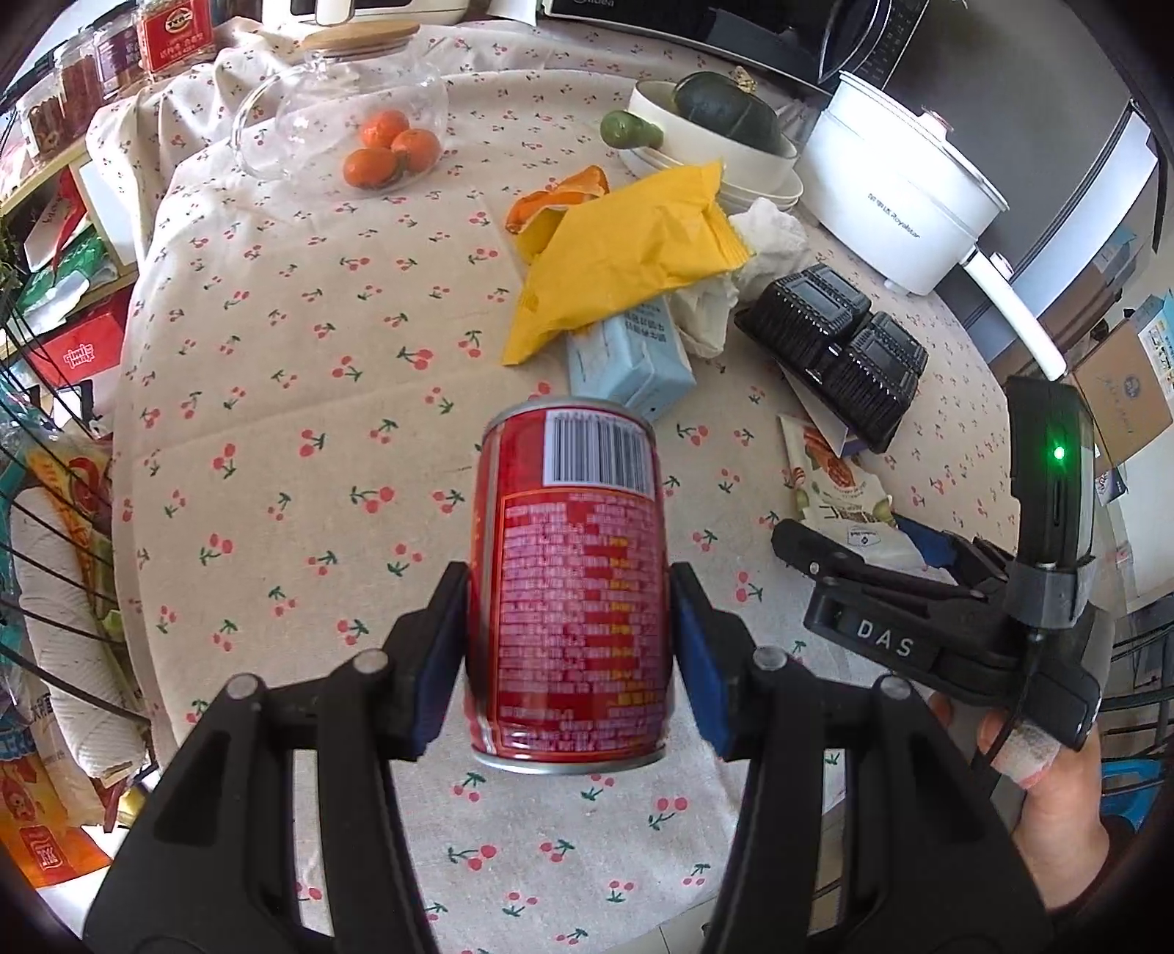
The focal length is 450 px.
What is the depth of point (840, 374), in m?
0.20
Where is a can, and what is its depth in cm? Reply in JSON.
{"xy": [569, 664], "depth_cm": 8.3}
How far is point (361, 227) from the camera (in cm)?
24.2
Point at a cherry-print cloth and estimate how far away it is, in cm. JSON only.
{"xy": [315, 379], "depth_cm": 18.9}
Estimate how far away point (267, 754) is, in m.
0.05
